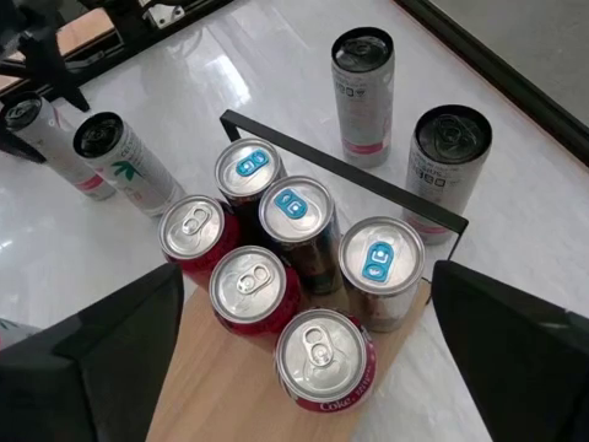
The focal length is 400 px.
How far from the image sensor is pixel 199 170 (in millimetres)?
533

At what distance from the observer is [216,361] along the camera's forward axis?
37.2cm

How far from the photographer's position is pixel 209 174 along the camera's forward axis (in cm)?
52.7

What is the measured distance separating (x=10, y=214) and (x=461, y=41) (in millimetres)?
679

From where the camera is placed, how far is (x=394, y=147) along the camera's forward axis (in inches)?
19.33

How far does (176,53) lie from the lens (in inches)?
25.63

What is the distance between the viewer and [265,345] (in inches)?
11.56

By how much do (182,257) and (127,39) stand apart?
1.743ft

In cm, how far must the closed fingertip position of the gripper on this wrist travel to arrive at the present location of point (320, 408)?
16.0

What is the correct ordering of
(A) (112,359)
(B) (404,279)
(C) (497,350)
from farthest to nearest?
(B) (404,279) → (C) (497,350) → (A) (112,359)

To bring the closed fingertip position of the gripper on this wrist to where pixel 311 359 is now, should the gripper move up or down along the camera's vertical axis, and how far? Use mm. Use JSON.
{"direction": "down", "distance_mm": 64}

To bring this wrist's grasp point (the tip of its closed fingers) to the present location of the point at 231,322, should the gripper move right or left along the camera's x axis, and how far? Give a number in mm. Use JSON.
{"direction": "left", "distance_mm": 46}

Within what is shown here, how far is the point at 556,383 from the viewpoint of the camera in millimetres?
72

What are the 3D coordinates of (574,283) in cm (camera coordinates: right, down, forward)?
(26.4, 5.9, 39.0)

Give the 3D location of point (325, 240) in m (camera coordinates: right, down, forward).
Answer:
(0.021, 0.013, 0.276)

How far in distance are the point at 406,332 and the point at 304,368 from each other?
0.509 ft

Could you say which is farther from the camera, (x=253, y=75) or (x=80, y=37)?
(x=80, y=37)

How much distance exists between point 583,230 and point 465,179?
0.18 metres

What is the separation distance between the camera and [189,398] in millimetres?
362

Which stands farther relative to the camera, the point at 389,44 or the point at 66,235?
the point at 66,235

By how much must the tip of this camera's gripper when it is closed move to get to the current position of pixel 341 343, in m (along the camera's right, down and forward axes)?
(0.024, 0.055, 0.134)

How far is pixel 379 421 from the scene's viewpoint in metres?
0.37

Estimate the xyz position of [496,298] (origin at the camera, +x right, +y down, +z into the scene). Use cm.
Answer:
(4.3, 1.7, 8.8)

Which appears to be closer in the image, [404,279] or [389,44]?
[404,279]

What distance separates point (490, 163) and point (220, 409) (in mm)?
384

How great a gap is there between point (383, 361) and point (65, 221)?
0.46 meters

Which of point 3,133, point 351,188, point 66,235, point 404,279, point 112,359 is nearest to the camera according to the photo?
point 112,359
